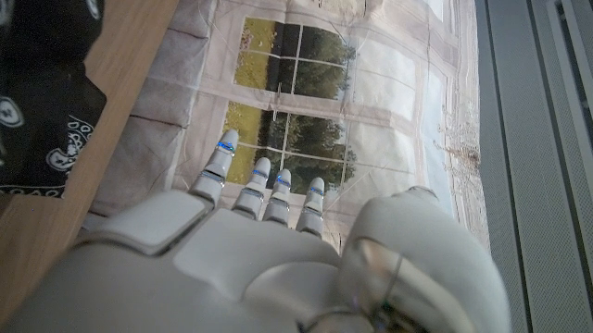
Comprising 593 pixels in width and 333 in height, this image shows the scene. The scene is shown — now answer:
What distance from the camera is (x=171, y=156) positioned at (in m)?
0.37

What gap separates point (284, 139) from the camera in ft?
1.41

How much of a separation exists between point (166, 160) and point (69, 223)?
144 millimetres

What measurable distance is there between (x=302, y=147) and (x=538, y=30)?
163.4 cm

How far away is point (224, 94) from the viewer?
0.42 metres

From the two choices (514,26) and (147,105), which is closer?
(147,105)

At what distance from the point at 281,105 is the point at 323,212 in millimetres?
227

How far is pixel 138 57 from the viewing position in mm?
350

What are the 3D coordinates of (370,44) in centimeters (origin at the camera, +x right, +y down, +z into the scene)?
(15.9, -27.2, 46.9)

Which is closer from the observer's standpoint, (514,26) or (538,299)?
(538,299)

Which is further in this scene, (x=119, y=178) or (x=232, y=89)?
(x=232, y=89)

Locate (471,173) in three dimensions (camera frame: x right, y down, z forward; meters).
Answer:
(0.457, -0.001, 0.552)

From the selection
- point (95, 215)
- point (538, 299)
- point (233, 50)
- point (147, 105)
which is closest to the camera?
point (95, 215)

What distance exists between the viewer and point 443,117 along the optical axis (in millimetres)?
551

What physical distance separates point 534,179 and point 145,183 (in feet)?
5.12

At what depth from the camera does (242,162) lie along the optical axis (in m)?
0.40

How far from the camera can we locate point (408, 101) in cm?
47.5

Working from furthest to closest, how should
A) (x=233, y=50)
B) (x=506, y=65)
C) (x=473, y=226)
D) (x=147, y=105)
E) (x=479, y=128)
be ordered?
(x=506, y=65) > (x=479, y=128) > (x=473, y=226) > (x=233, y=50) > (x=147, y=105)

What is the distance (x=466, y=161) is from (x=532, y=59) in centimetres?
114.2

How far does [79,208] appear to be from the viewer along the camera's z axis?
0.30 m

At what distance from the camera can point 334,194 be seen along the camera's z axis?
428 millimetres

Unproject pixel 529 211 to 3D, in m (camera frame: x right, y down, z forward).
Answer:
(1.112, 0.169, 1.001)

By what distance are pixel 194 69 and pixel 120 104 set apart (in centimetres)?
14.3
